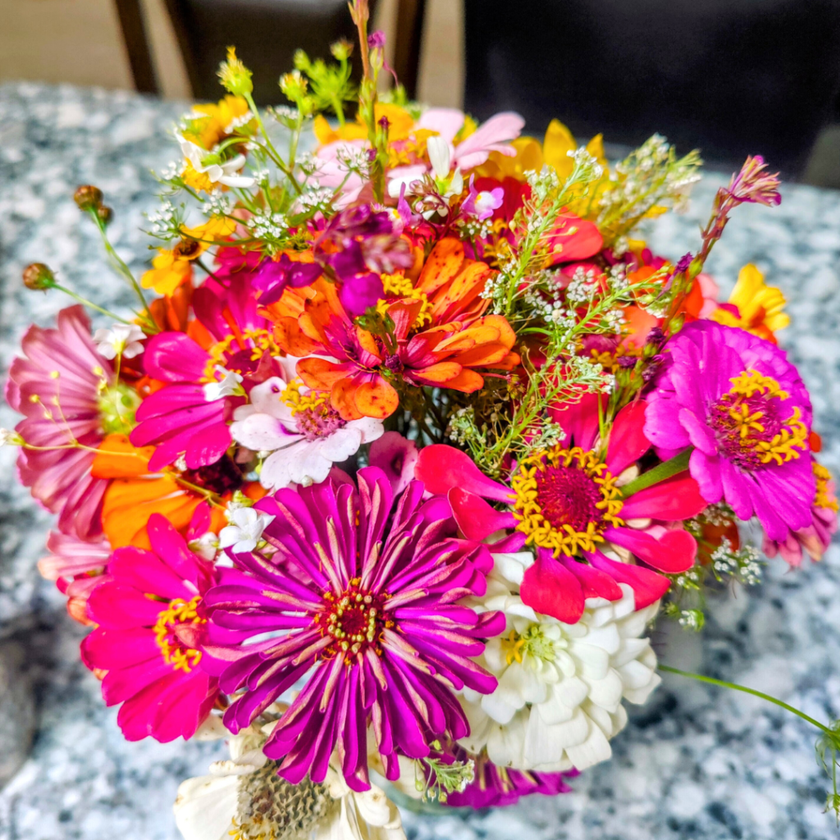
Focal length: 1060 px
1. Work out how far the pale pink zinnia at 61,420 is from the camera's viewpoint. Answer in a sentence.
The depth is 29.5cm.
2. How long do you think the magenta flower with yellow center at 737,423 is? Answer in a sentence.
It's about 5.6cm long.
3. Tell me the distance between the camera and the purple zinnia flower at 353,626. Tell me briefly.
Roughly 24.6cm.
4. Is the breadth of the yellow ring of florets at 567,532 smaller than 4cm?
yep
